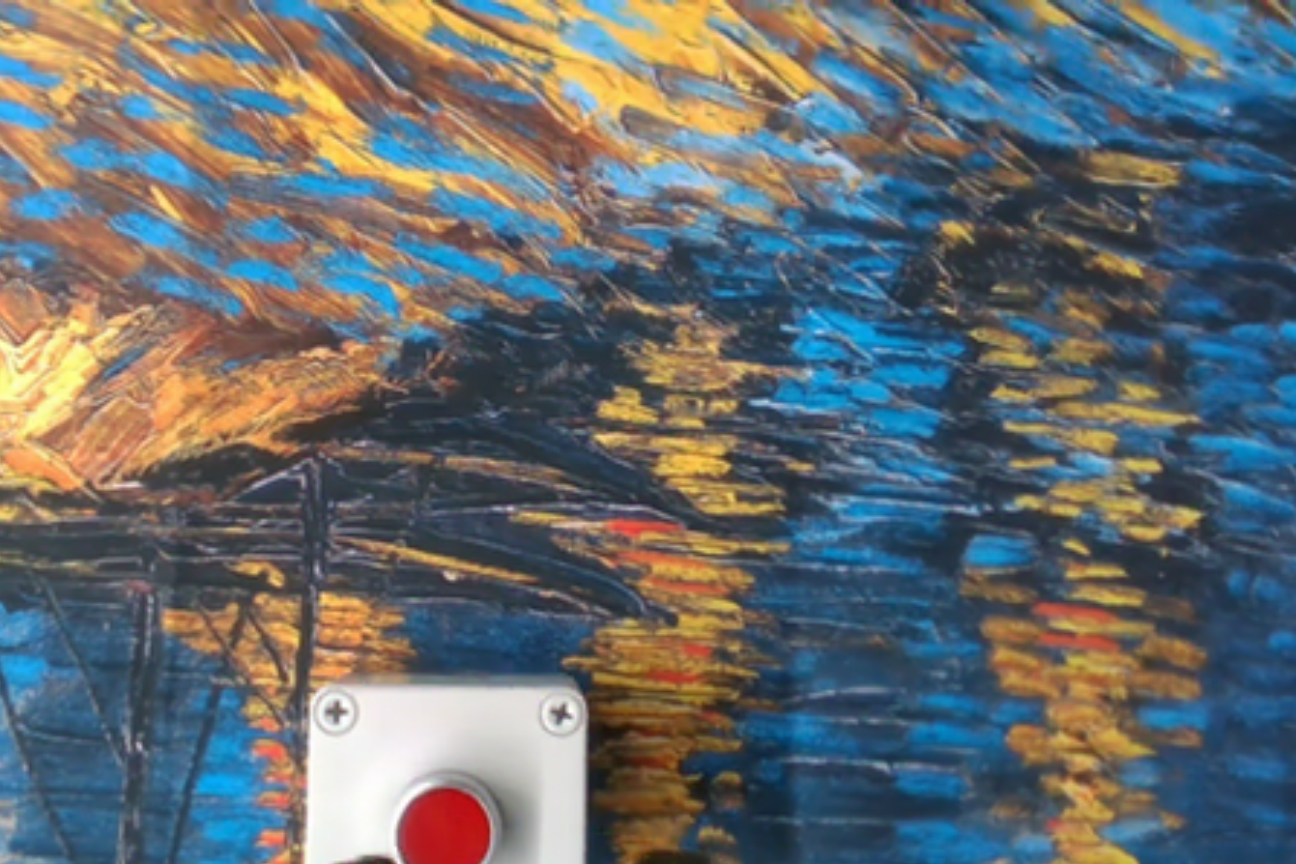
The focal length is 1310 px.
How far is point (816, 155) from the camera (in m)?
0.41
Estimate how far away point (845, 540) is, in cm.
40.4
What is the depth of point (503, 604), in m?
0.40
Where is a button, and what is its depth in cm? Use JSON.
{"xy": [450, 830], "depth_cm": 30.9}
